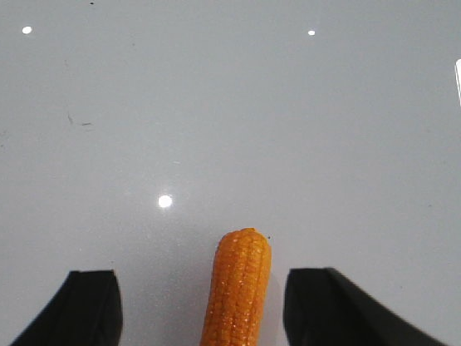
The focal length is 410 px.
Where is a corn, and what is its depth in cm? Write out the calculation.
Location: (242, 262)
Edge pixels: (207, 310), (260, 319)
Size in the image = sqrt((260 - 207)^2 + (319 - 310)^2) = 54 px
Actual size: about 3.8 cm
Depth = focal length * actual size / size in the image = 410 * 3.8 / 54 = 28.9 cm
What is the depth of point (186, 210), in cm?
38.6
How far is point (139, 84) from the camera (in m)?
0.482
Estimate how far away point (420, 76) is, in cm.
45.0
